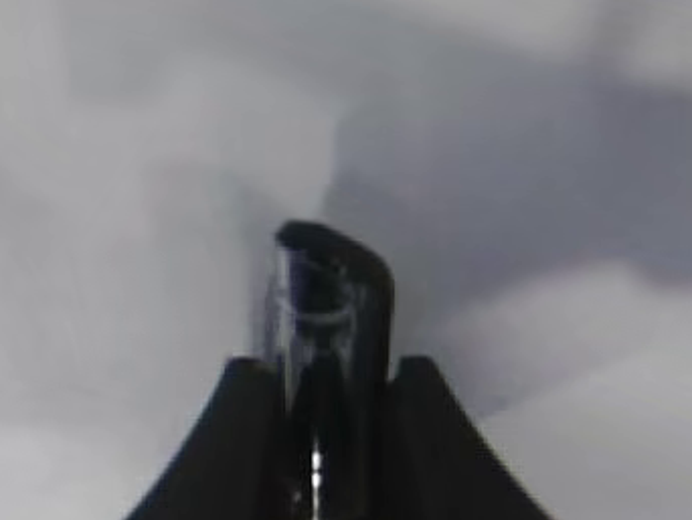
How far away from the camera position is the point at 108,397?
0.444 feet

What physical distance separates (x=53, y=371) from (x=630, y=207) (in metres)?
0.078

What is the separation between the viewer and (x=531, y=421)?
134 mm

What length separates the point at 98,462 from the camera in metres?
0.139

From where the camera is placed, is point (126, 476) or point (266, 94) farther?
point (126, 476)

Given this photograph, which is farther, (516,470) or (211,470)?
(516,470)

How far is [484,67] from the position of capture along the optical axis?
116mm

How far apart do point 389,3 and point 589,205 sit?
35 millimetres

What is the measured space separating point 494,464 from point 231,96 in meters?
0.053

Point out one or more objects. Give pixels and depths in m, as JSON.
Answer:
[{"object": "barrel", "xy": [326, 401], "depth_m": 0.110}]

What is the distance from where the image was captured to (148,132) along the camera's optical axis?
0.396ft

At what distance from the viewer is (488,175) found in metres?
0.121

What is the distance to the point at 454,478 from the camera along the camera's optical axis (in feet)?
0.294

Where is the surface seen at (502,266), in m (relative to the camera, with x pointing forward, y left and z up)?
(0.126, -0.020, -0.001)

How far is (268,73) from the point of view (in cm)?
11.7

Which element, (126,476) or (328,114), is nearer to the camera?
(328,114)

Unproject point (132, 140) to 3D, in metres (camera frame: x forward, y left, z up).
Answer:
(0.121, 0.026, 0.015)

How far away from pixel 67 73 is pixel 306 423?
5.0cm
